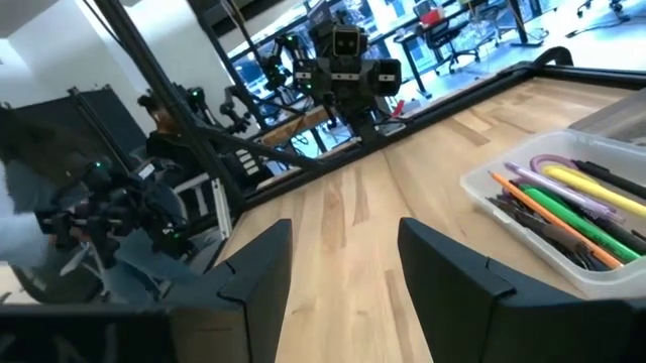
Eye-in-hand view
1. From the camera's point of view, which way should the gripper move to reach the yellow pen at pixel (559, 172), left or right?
right
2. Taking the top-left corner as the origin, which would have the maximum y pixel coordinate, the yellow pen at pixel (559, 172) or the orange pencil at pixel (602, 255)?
the orange pencil
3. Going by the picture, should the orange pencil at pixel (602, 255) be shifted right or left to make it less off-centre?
left
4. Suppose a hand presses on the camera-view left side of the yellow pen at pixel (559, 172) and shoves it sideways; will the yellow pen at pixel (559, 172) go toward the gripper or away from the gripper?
away from the gripper
